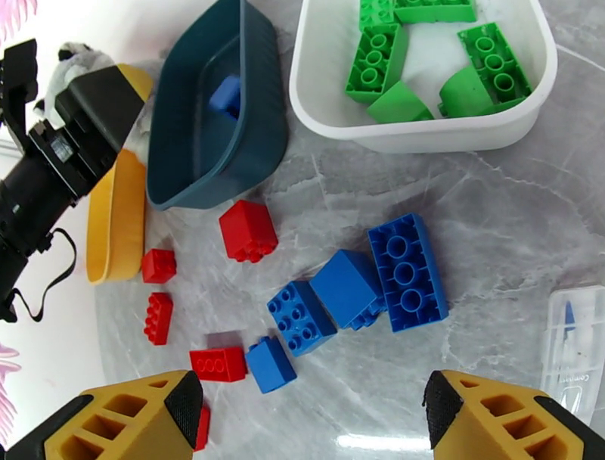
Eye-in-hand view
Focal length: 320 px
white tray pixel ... [423, 133]
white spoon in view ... NO
